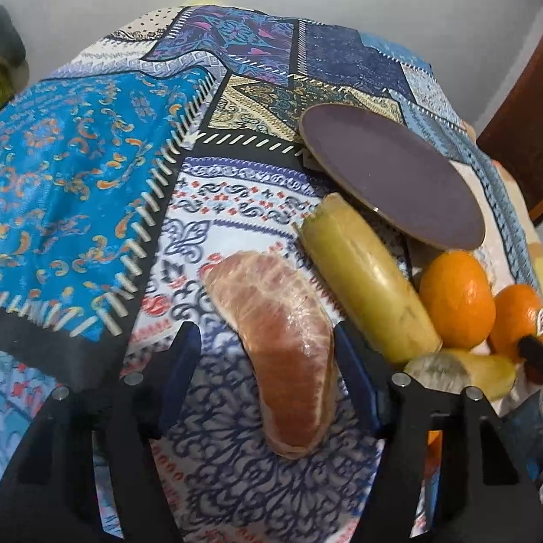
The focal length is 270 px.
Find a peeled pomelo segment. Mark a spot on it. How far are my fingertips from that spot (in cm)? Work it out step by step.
Where the fingertips would meet: pixel (265, 328), depth ≈ 13.1 cm
Peeled pomelo segment: pixel (281, 348), depth ≈ 10.5 cm
Forward = object depth - fingertip depth = 10.5 - 13.1 = -2.6 cm
Right of the fingertips ≈ 0.6 cm
Down from the fingertips ≈ 0.2 cm
Distance = √(forward² + right² + down²) = √((-2.6)² + 0.6² + 0.2²) = 2.7 cm
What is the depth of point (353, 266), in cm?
12.8
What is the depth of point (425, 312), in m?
0.12
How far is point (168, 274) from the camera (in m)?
0.14
